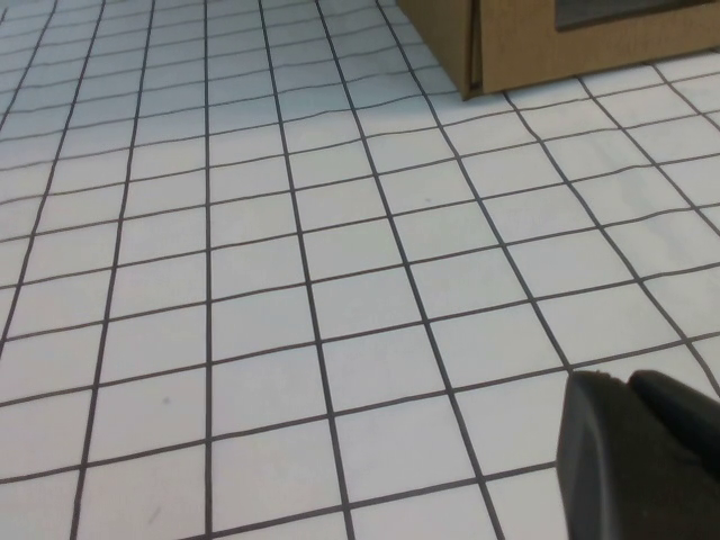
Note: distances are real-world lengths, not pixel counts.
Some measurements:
Between pixel (10, 460) and pixel (50, 56), the distance is 385 millimeters.
Looking at pixel (323, 248) and pixel (10, 460), what sits nearer the lens is pixel (10, 460).
The distance separating pixel (51, 127) and pixel (56, 493) is roughly 287 millimeters.
